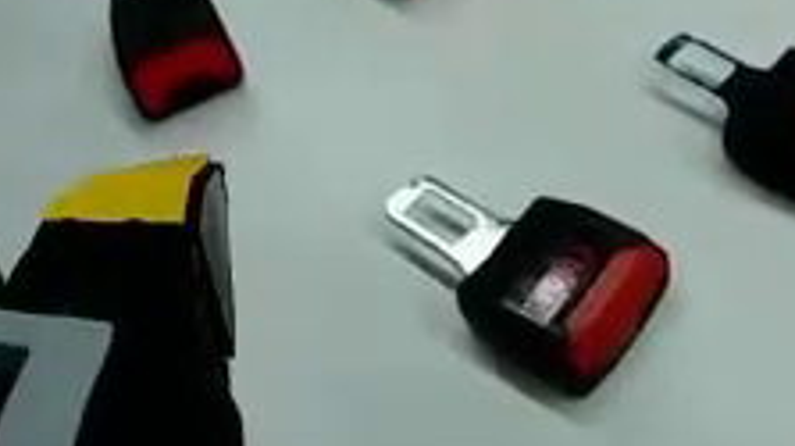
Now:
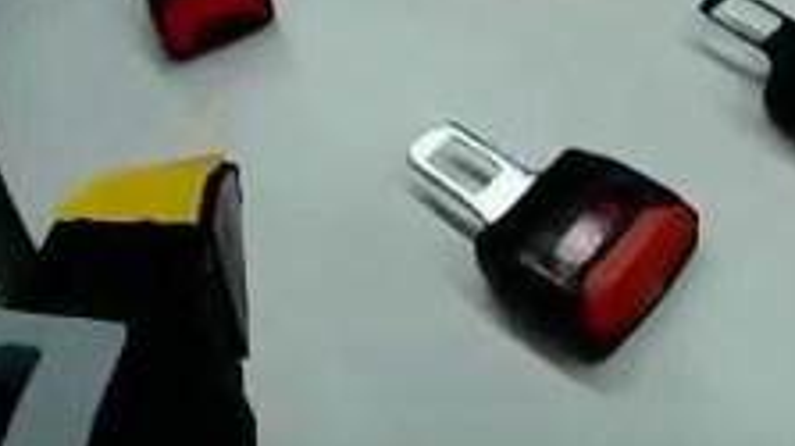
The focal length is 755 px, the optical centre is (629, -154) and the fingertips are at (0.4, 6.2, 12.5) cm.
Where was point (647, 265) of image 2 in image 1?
[622, 305]
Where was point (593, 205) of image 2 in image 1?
[567, 250]
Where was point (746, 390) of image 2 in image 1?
[719, 420]
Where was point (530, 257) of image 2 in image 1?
[511, 302]
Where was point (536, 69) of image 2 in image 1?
[501, 122]
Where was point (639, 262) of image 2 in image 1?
[615, 302]
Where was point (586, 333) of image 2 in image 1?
[569, 371]
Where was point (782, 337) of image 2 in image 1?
[752, 366]
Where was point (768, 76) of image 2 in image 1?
[725, 120]
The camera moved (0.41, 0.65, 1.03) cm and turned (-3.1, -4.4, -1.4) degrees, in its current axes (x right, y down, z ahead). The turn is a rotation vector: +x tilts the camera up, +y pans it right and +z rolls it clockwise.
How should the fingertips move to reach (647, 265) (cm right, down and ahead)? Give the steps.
Match in image 1: (622, 305)
Lens distortion: too large to triangulate
Estimated depth ≈ 17.6 cm
Right of the camera ≈ 0.5 cm
Down from the camera ≈ 11.0 cm
From the fingertips = (right, down, depth) - fingertips = (0.5, 11.0, 17.6) - (0.4, 6.2, 12.5) = (0.1, 4.8, 5.1) cm
Would the fingertips close on that exact spot? no
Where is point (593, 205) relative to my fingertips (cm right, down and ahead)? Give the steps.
Match in image 1: (567, 250)
Lens distortion: too large to triangulate
Estimated depth ≈ 18.6 cm
Right of the camera ≈ -1.0 cm
Down from the camera ≈ 9.6 cm
From the fingertips = (right, down, depth) - fingertips = (-1.0, 9.6, 18.6) - (0.4, 6.2, 12.5) = (-1.4, 3.4, 6.1) cm
Would the fingertips close on that exact spot? no
